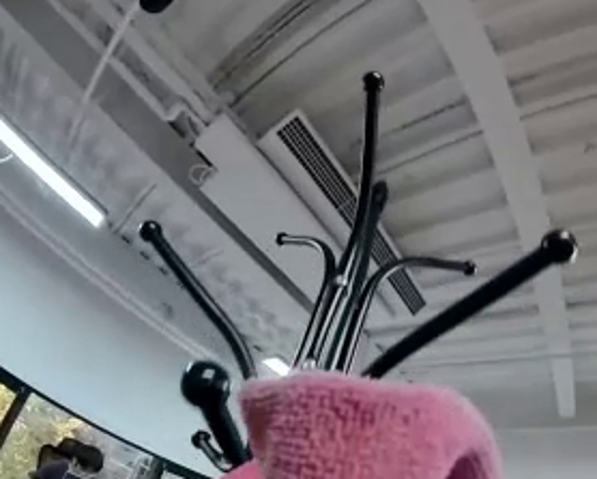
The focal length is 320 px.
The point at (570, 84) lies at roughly 1.11 m from the camera.
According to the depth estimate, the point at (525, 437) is 2.19 m from the camera.
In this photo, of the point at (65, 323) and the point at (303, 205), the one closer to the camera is the point at (303, 205).
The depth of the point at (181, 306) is 3.36 m.
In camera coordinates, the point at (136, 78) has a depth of 1.53 m.
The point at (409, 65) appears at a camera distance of 1.39 m.
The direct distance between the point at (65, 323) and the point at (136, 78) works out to 2.49 m.
